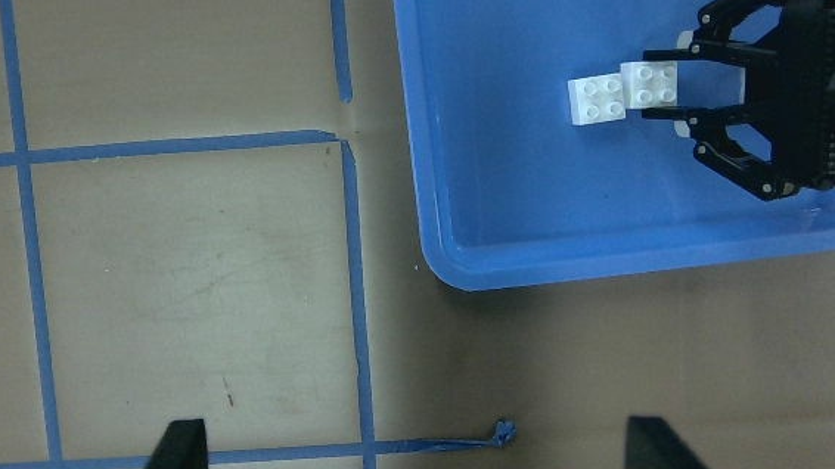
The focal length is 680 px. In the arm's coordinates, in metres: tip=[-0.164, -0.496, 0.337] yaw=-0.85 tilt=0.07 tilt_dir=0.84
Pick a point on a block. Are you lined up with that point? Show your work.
Block: pixel (596, 102)
Spot straight below the gripper: (391, 235)
Error right in the picture ≈ 0.143 m
Error up in the picture ≈ 0.094 m
Picture right, in the arm's axes = (cos(yaw), sin(yaw)) = (cos(-0.85), sin(-0.85)) = (0.660, -0.751)
Picture up, in the arm's axes = (-sin(yaw), cos(yaw)) = (0.751, 0.660)
Move = error right × picture right + error up × picture up = 0.143 × (0.660, -0.751) + 0.094 × (0.751, 0.660) = (0.165, -0.045) m
New position = tip + move = (-0.164, -0.496) + (0.165, -0.045) = (0.001, -0.541) m
Distance to move = √(0.165² + (-0.045)²) = 0.171 m
Lined up (within 0.02 m)? 0.171 ≥ 0.02, so no
